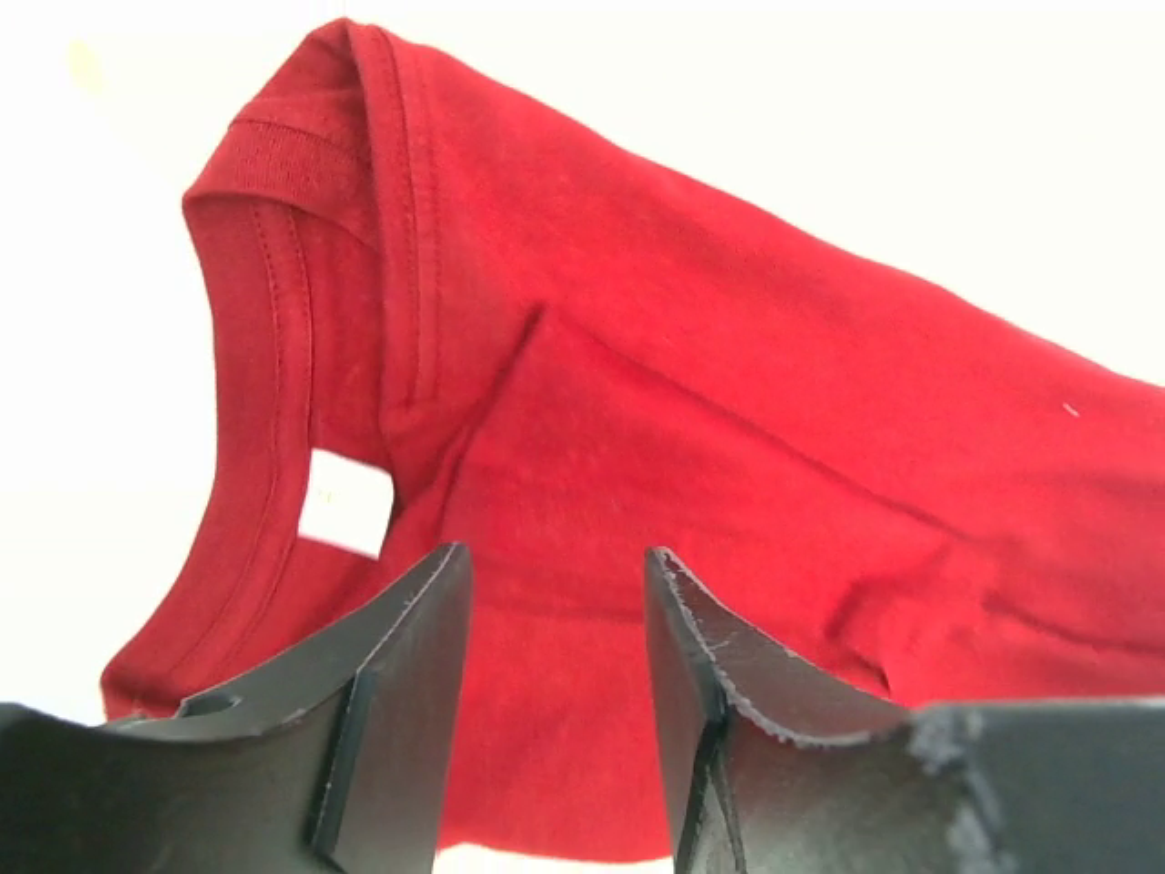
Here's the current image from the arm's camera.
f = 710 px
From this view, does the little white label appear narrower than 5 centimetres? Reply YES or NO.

YES.

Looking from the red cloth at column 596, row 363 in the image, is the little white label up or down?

Down.

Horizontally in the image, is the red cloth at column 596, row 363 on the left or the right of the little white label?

Right.

